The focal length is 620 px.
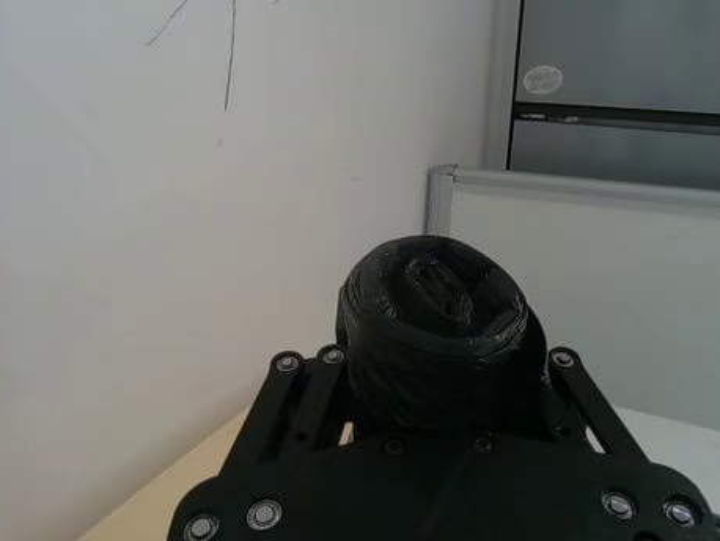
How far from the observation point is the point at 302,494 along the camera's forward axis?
4.14 inches

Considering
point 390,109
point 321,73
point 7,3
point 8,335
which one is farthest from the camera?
point 390,109

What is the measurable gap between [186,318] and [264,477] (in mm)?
376

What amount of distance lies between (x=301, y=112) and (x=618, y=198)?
1.365 feet

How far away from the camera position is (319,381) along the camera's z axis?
0.470ft

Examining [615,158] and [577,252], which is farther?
[615,158]

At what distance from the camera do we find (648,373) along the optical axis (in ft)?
2.526

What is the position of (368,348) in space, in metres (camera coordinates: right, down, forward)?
(0.002, 0.016, 0.133)

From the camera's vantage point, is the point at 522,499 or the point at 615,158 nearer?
the point at 522,499

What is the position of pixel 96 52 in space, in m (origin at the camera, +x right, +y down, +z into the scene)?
(-0.149, -0.124, 0.360)

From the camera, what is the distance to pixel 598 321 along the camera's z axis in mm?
782

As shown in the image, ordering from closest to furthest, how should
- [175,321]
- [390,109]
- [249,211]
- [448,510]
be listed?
[448,510] < [175,321] < [249,211] < [390,109]

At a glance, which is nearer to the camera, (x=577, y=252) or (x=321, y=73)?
(x=321, y=73)

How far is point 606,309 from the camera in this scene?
0.774 m

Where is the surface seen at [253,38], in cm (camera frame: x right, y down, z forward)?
(-8.1, -17.8, 47.6)

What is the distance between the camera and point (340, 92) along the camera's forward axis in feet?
1.968

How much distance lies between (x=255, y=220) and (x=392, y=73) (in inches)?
10.79

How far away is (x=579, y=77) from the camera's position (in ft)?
3.137

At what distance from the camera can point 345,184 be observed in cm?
63.8

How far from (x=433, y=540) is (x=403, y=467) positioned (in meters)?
0.016

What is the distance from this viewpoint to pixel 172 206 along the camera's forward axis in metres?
0.435

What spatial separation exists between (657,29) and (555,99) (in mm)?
183

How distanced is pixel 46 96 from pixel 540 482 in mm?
333
